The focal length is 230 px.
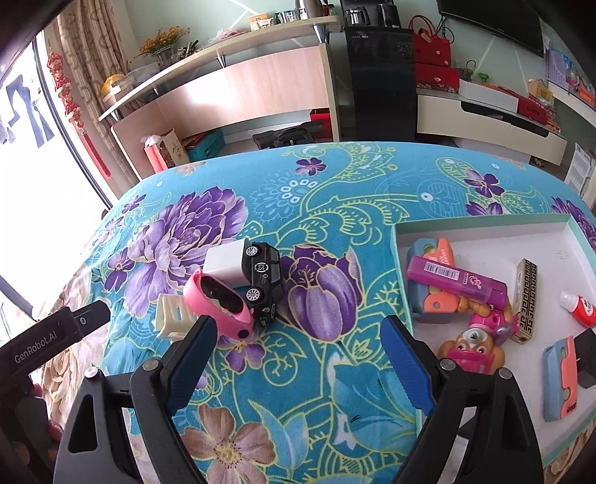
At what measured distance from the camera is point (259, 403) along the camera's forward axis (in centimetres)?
13.7

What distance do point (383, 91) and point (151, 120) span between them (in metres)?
1.445

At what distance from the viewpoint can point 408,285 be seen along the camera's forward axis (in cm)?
15.7

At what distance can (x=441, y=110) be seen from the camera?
2.726ft

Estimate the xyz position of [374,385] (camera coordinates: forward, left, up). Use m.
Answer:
(0.130, -0.053, -0.088)

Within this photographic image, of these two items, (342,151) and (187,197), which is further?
(187,197)

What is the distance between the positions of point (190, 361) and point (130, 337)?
17.8 centimetres

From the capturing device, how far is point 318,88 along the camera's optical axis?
1.026 metres

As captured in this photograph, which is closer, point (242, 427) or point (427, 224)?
point (242, 427)

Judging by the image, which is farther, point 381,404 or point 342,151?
point 342,151

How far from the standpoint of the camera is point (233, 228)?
25.7 cm

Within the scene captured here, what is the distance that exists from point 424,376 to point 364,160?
0.930ft

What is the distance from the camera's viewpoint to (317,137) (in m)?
1.164

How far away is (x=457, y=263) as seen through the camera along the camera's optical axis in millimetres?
170

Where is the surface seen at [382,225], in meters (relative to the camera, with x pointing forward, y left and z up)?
(0.217, -0.086, 0.031)

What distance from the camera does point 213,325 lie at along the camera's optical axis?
0.105 meters

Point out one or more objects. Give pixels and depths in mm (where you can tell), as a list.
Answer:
- purple tube (456, 277): 128 mm
- pink-blue case (561, 376)
- black toy car (261, 277): 173 mm
- wooden counter (261, 89): 1069 mm
- small red bottle (579, 307)
- cream plastic clip (171, 317): 136 mm

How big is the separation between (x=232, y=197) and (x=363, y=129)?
1.039m
